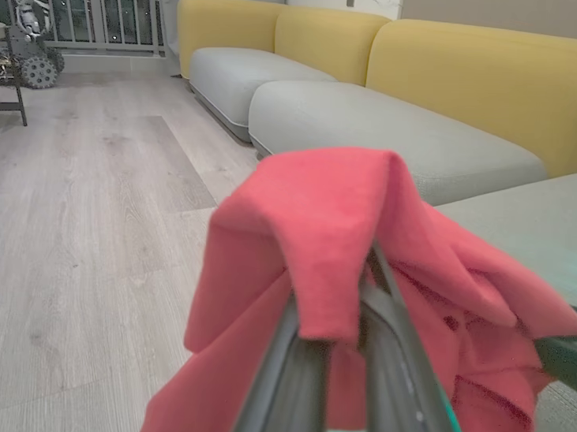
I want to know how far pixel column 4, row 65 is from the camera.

263 cm from the camera.

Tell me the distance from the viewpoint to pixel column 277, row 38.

Roughly 271 cm.

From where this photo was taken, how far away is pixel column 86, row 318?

I'd say 92 cm.

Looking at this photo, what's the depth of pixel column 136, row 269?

108 cm or so.

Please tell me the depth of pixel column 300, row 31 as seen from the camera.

Around 238 cm.

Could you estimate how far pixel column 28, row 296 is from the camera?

Looks like 97 cm.

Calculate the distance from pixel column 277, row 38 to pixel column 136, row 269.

Best guess: 217 cm.

